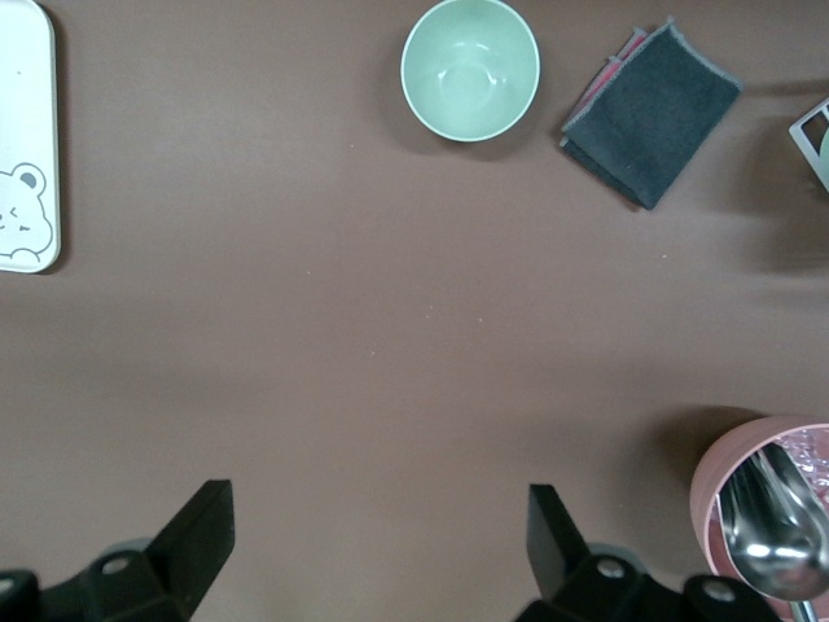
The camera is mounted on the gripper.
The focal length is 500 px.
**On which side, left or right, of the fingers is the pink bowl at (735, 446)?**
right

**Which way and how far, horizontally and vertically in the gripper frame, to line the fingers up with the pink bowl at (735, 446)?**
Right by 12.0 in and down by 3.8 in.

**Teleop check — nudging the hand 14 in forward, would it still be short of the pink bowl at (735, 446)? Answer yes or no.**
No.

